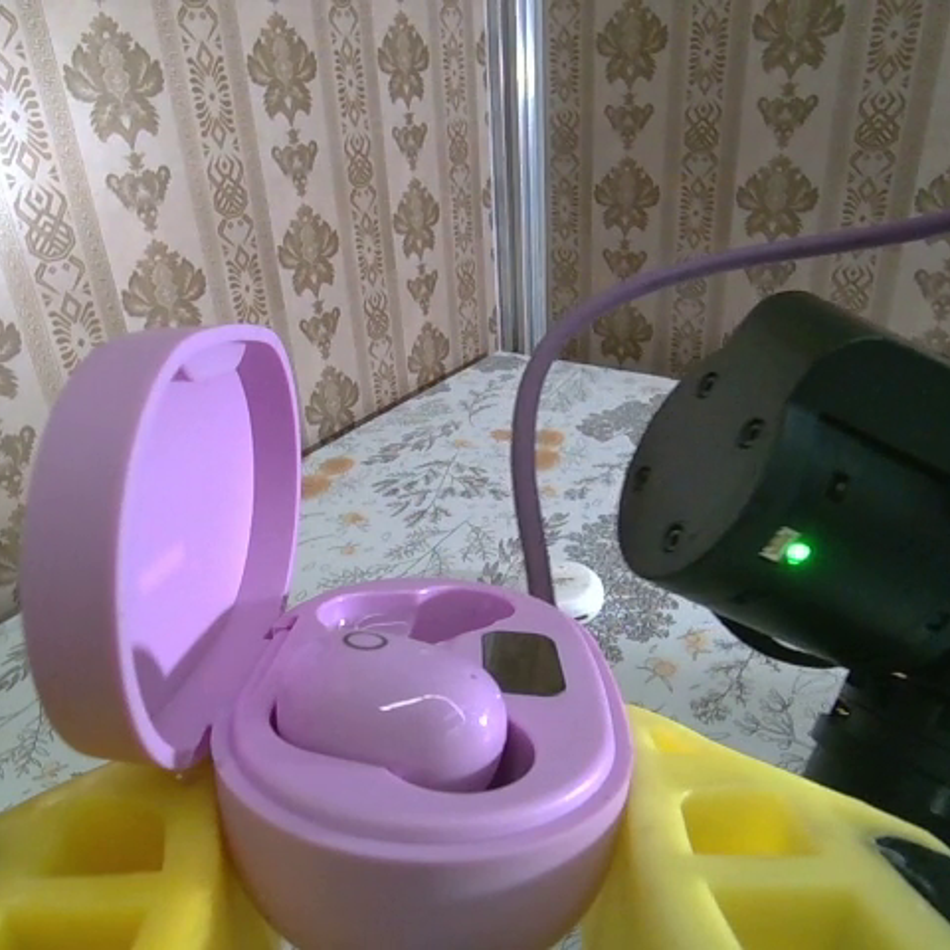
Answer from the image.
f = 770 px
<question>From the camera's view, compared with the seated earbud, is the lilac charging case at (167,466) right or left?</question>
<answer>Left</answer>
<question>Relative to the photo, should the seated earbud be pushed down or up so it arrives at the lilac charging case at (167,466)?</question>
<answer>Up</answer>
